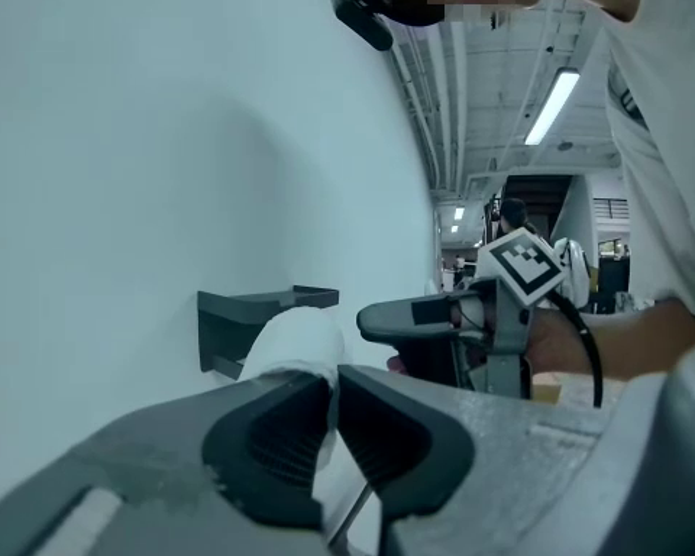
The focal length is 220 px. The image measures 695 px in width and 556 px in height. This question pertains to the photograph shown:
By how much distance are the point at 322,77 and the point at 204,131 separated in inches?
14.64

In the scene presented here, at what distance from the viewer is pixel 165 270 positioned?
17.3 centimetres

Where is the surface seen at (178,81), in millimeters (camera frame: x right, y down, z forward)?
(-175, -206, 135)

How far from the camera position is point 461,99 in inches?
52.88

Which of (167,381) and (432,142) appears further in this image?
(432,142)

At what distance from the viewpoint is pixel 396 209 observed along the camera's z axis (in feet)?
3.417

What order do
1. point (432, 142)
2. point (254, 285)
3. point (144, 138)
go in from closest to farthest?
point (144, 138) < point (254, 285) < point (432, 142)

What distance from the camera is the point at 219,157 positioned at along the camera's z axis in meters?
0.207

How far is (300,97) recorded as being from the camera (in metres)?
0.324

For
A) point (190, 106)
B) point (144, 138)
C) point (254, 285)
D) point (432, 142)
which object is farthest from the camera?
point (432, 142)

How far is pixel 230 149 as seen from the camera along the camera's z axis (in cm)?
21.9

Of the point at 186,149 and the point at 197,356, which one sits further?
the point at 197,356

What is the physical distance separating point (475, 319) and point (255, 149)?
32.7 centimetres

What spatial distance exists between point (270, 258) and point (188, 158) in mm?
175

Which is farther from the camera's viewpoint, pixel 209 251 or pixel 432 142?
pixel 432 142

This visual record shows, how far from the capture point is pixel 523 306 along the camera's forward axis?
0.152 meters

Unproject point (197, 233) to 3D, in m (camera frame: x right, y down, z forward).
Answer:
(-0.162, -0.045, 0.201)

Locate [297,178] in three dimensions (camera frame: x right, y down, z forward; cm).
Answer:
(-8.6, -17.3, 34.9)

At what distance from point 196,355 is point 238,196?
0.202 m

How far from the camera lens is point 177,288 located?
7.34 inches

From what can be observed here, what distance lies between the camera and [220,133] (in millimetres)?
201

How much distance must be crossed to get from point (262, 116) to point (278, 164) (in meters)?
0.077

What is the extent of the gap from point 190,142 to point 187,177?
0.131 feet
